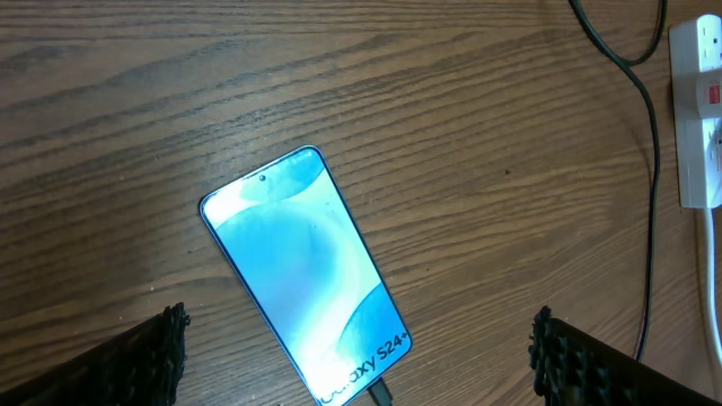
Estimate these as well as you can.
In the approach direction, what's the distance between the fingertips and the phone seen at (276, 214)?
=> About 5 in
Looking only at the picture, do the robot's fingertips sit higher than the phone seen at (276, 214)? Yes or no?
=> No
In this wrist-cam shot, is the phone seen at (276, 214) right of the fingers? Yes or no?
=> No
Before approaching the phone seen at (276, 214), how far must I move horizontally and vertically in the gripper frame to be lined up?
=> 2 in left / 1 in down
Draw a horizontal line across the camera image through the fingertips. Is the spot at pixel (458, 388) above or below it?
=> Below
